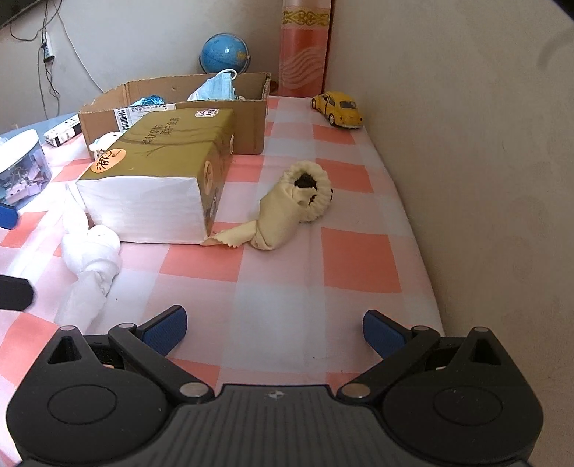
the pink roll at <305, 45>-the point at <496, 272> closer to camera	point at <496, 272>
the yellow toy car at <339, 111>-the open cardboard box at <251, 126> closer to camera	open cardboard box
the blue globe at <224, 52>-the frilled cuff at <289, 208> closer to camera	frilled cuff
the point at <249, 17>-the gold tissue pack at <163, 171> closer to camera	gold tissue pack at <163, 171>
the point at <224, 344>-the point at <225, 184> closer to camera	point at <224, 344>
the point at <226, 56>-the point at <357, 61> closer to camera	point at <357, 61>
